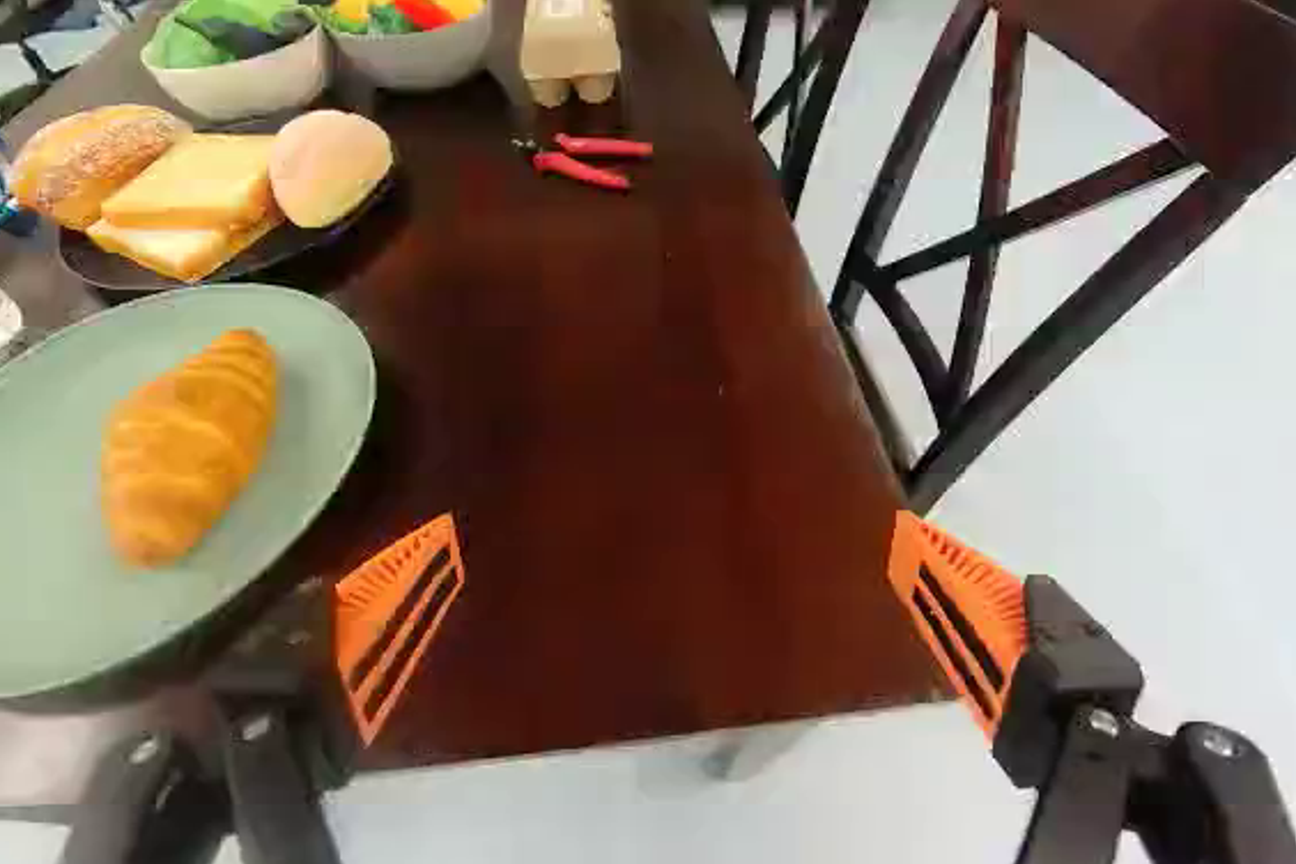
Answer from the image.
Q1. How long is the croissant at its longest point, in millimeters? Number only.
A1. 119

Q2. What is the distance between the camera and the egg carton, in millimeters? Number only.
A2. 492

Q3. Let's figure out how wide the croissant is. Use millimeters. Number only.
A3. 68

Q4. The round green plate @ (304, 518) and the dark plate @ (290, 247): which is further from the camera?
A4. dark plate

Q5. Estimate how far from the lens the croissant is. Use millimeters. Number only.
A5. 256

